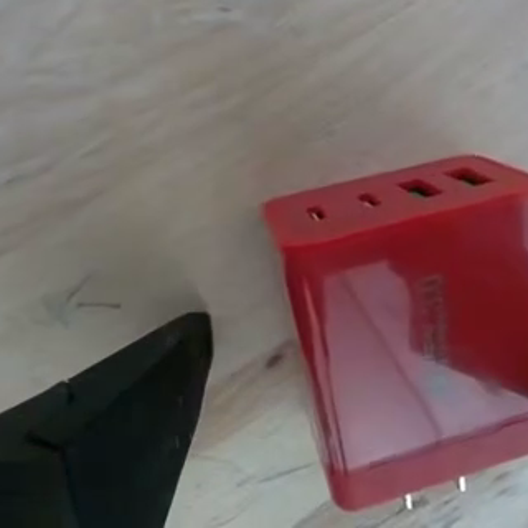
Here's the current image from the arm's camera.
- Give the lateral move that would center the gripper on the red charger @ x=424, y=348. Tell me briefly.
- It comes to 0.007 m right.
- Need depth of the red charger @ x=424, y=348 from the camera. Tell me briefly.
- I'd say 0.087 m.
